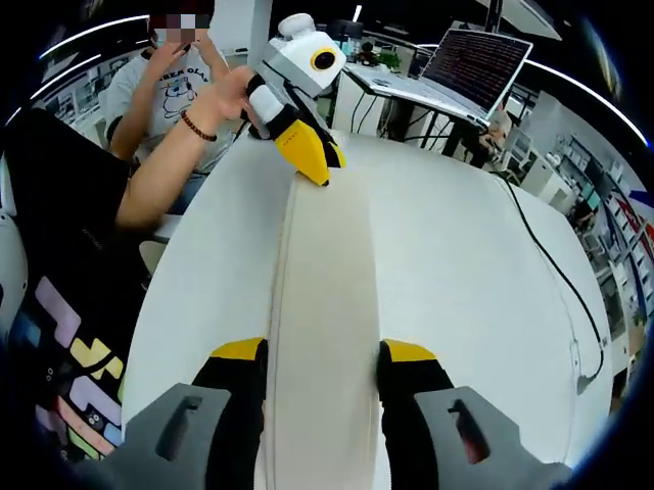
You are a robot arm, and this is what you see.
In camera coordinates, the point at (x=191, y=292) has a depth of 15.0 cm.
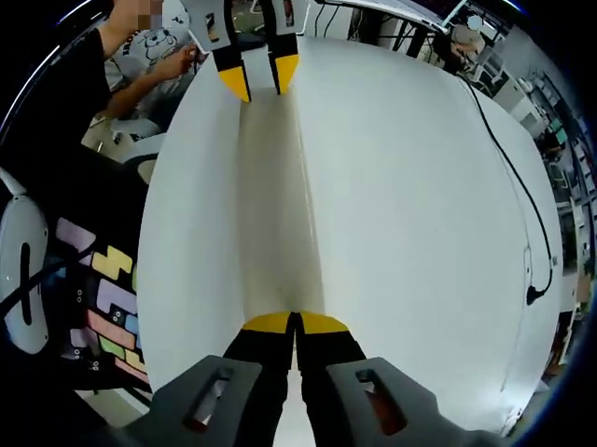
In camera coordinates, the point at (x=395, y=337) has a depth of 14.3 cm.
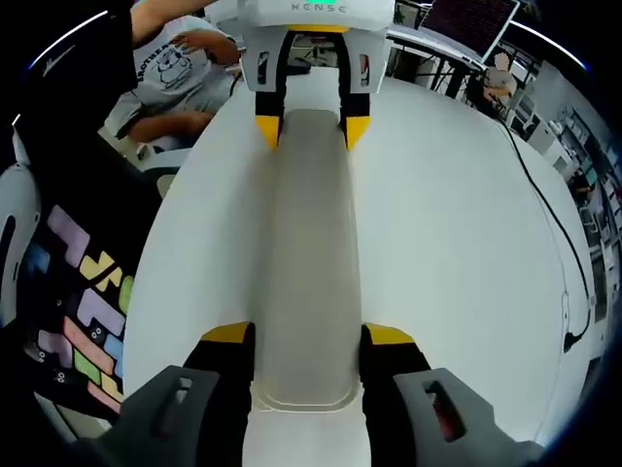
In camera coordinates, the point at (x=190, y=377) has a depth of 5.1 cm.
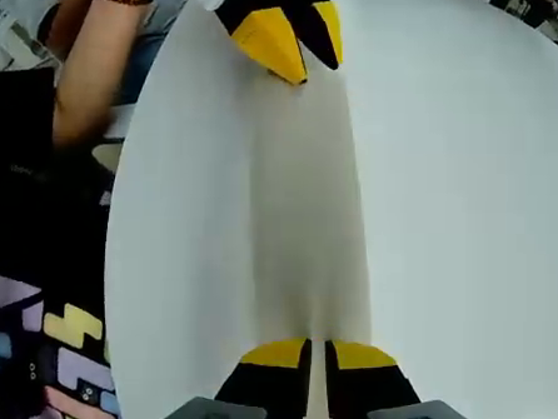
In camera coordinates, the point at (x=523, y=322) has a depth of 12.8 cm.
